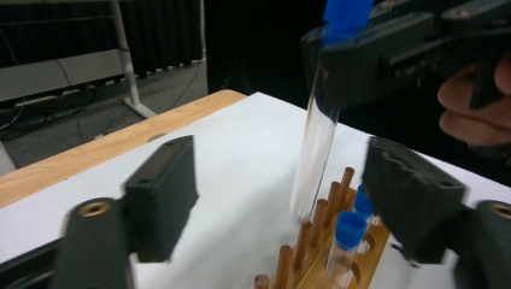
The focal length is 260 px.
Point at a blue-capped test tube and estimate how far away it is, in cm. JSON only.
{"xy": [352, 225], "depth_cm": 15.1}
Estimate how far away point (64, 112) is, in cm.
169.7
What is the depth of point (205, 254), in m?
0.263
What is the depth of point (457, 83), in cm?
13.1
